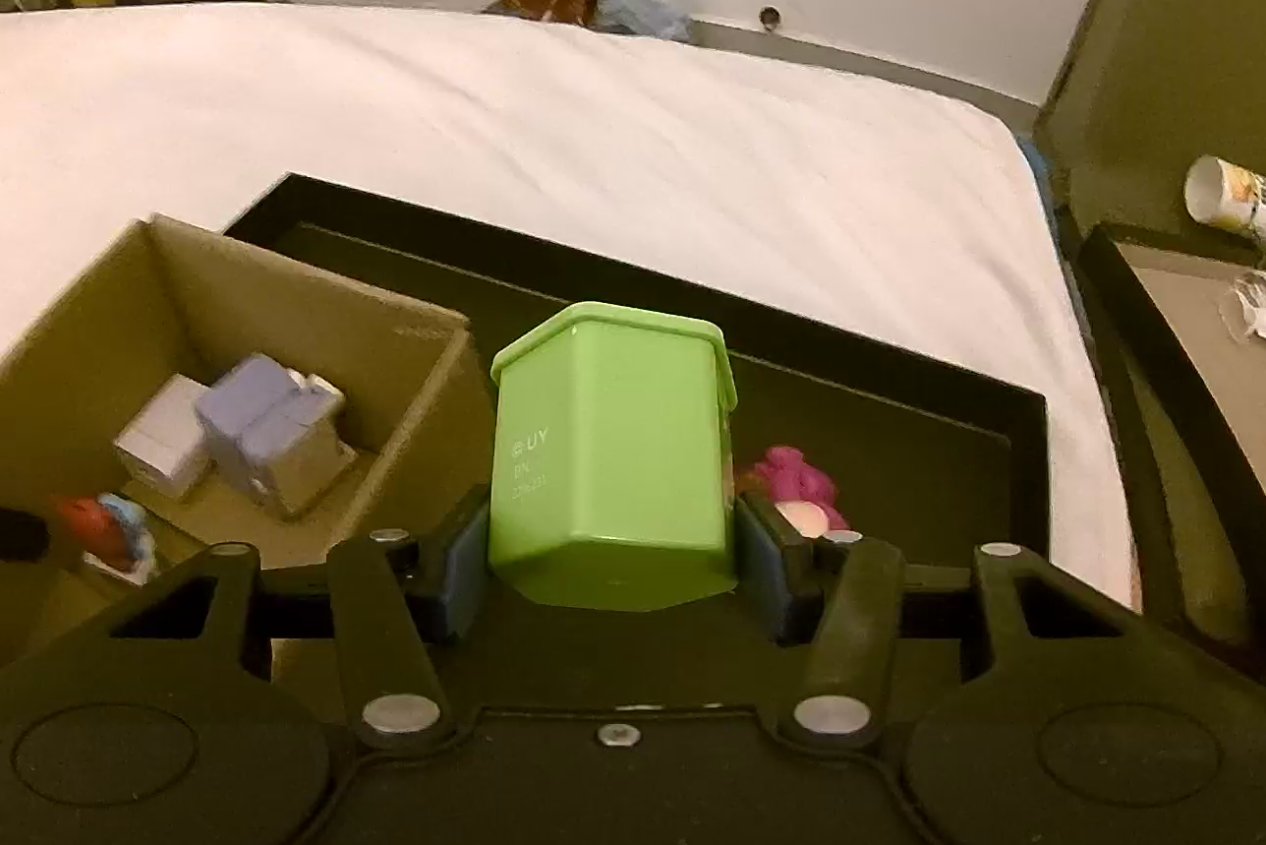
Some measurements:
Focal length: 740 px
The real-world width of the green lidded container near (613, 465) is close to 4.3cm.
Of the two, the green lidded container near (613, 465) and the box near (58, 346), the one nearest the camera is the green lidded container.
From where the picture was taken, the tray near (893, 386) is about 33.9cm away.
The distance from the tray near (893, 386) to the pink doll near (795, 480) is 9.4cm.
